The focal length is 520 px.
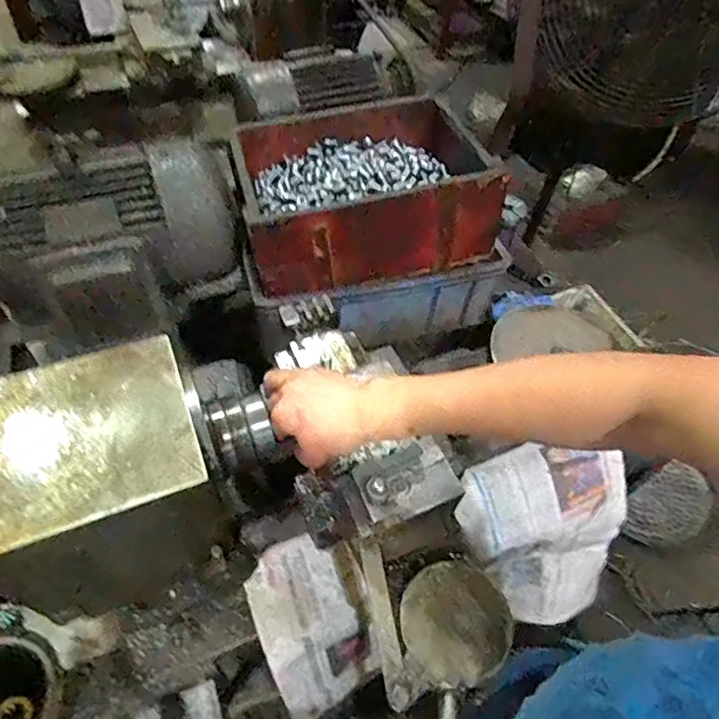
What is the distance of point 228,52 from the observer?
1.254 m

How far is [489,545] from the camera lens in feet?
2.252

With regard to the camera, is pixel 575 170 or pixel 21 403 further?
pixel 575 170

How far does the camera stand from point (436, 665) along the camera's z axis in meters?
0.450

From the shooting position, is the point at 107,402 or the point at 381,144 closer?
the point at 107,402

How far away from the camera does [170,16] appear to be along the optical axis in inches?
43.19

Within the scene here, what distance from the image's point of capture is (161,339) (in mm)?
477

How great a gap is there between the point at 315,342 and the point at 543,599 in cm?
58.2

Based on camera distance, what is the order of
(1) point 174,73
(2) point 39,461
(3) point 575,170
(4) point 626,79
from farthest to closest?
(3) point 575,170 → (4) point 626,79 → (1) point 174,73 → (2) point 39,461

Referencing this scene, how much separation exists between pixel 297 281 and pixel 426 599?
0.445 meters

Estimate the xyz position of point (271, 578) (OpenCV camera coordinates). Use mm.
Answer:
(-104, 260, 621)

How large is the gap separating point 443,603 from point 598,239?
2.329 m

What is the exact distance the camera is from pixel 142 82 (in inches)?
44.40

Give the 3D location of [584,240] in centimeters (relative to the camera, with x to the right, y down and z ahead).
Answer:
(103.8, -54.8, 242.2)

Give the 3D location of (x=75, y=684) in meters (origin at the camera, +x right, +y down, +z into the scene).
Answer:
(-0.304, 0.348, 0.563)

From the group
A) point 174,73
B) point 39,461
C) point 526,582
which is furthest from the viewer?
point 174,73

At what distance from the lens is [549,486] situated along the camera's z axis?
720 millimetres

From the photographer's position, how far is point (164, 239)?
681 mm

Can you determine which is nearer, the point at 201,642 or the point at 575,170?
the point at 201,642

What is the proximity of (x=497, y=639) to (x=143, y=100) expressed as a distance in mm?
1239

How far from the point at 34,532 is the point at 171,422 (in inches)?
4.69

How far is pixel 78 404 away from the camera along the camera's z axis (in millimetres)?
440

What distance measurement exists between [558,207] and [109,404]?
221.8 centimetres
